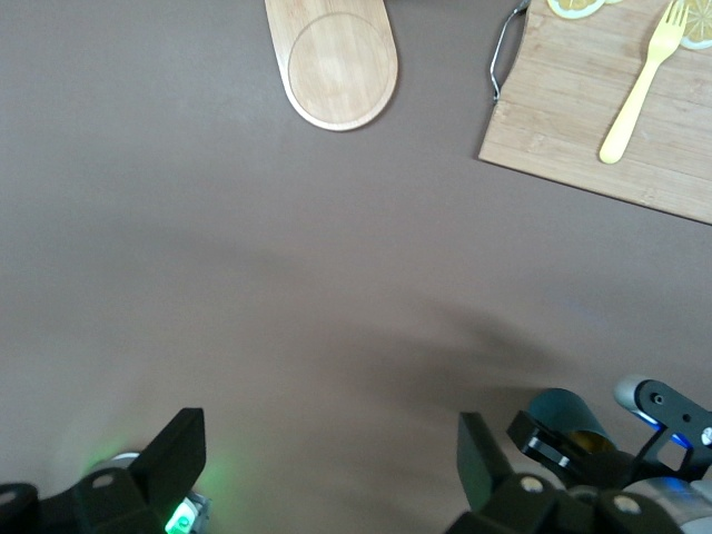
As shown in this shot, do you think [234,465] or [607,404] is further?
[234,465]

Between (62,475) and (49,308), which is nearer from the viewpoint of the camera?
(49,308)

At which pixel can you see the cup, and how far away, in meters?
[570, 421], 0.473 meters

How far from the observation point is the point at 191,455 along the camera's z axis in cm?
14.0

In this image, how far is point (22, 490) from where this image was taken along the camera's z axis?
0.099m

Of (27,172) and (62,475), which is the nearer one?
(27,172)

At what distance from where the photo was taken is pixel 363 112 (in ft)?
1.647

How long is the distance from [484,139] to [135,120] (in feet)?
1.460

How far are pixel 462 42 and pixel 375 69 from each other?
100mm

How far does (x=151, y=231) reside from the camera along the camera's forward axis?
0.593 meters

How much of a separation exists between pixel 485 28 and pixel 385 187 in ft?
0.671

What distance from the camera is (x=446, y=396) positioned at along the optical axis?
0.570 metres

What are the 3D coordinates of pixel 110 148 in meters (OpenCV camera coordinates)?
(-0.335, -0.166, 0.576)

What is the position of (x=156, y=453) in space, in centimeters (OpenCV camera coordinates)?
(-5.6, 5.0, 11.8)

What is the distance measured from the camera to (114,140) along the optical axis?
22.58 inches

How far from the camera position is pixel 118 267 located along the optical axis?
24.16 inches

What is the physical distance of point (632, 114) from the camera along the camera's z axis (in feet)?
1.457

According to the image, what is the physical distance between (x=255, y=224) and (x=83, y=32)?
327mm
